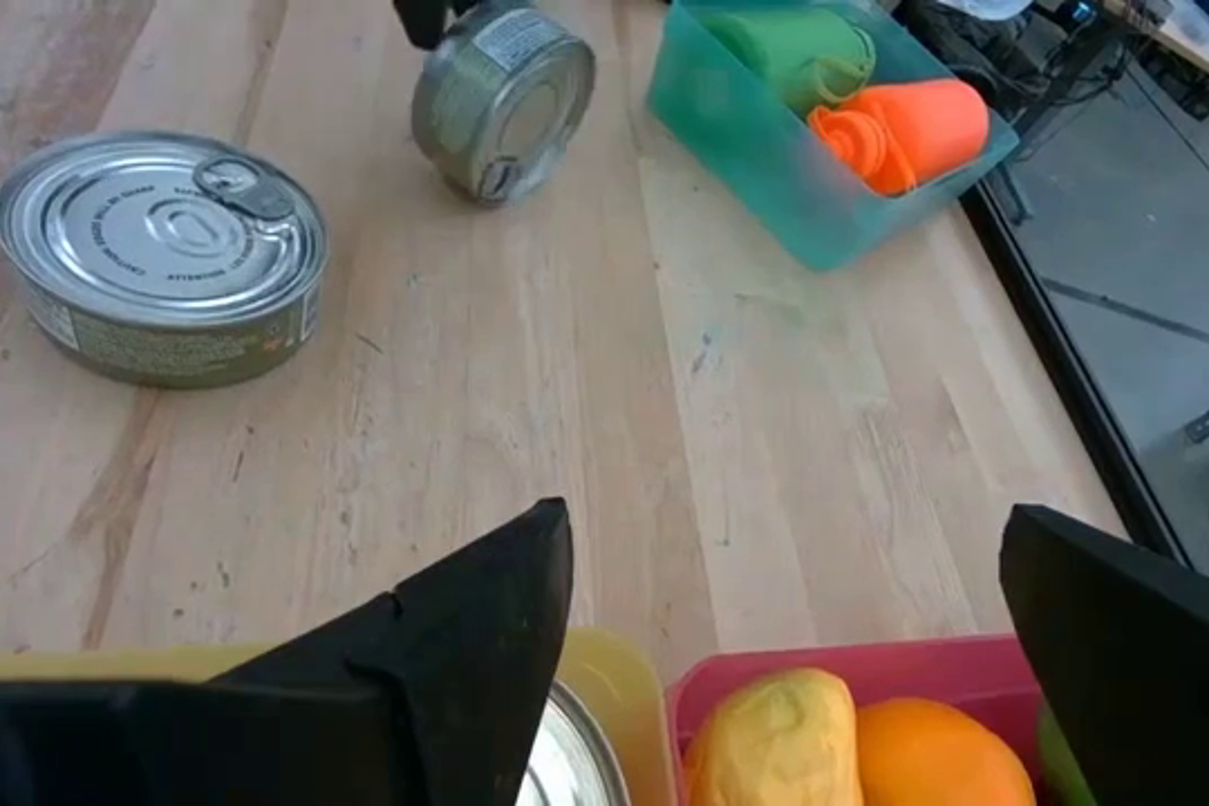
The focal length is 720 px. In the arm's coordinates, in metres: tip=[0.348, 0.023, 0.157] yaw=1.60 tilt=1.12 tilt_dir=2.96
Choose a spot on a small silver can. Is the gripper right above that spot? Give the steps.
Small silver can: pixel (583, 773)
Where the gripper would land: (598, 715)
Error right in the picture ≈ -0.008 m
Error up in the picture ≈ -0.019 m
Picture right, in the arm's axes = (cos(yaw), sin(yaw)) = (cos(1.60), sin(1.60)) = (-0.029, 1.000)
Picture up, in the arm's axes = (-sin(yaw), cos(yaw)) = (-1.000, -0.029)
Move = error right × picture right + error up × picture up = -0.008 × (-0.029, 1.000) + (-0.019) × (-1.000, -0.029) = (0.019, -0.007) m
Goal = tip + move = (0.348, 0.023) + (0.019, -0.007) = (0.367, 0.016) m
Length of the move = √(0.019² + (-0.007)²) = 0.02025 m
Lined up (within 0.02 m)? 0.02025 ≥ 0.02, so no
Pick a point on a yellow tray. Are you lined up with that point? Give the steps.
Yellow tray: pixel (607, 672)
Where the gripper would land: (598, 715)
Error right in the picture ≈ 0.000 m
Error up in the picture ≈ 0.010 m
Picture right, in the arm's axes = (cos(yaw), sin(yaw)) = (cos(1.60), sin(1.60)) = (-0.029, 1.000)
Picture up, in the arm's axes = (-sin(yaw), cos(yaw)) = (-1.000, -0.029)
Move = error right × picture right + error up × picture up = 0.000 × (-0.029, 1.000) + 0.010 × (-1.000, -0.029) = (-0.010, 0.000) m
Goal = tip + move = (0.348, 0.023) + (-0.010, 0.000) = (0.338, 0.023) m
Length of the move = √((-0.010)² + 0.000²) = 0.010 m
Lined up (within 0.02 m)? 0.010 < 0.02, so yes
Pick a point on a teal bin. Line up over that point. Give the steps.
Teal bin: pixel (831, 220)
Where the gripper would land: (598, 715)
Error right in the picture ≈ 0.114 m
Error up in the picture ≈ 0.300 m
Picture right, in the arm's axes = (cos(yaw), sin(yaw)) = (cos(1.60), sin(1.60)) = (-0.029, 1.000)
Picture up, in the arm's axes = (-sin(yaw), cos(yaw)) = (-1.000, -0.029)
Move = error right × picture right + error up × picture up = 0.114 × (-0.029, 1.000) + 0.300 × (-1.000, -0.029) = (-0.303, 0.105) m
Goal = tip + move = (0.348, 0.023) + (-0.303, 0.105) = (0.045, 0.128) m
Length of the move = √((-0.303)² + 0.105²) = 0.321 m
Lined up before moving (within 0.02 m)? 0.321 ≥ 0.02, so no
